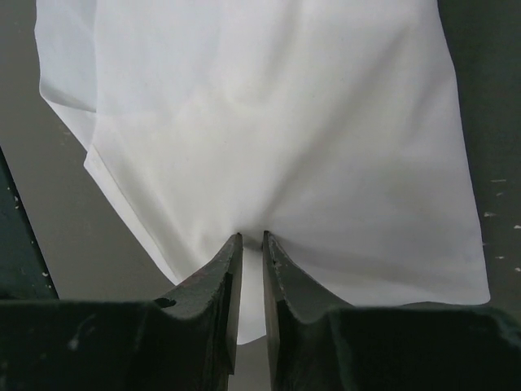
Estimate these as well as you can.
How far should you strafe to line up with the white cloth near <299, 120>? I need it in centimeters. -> Right: 1.8 centimeters
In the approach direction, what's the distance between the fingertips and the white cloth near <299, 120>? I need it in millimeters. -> About 20 millimeters
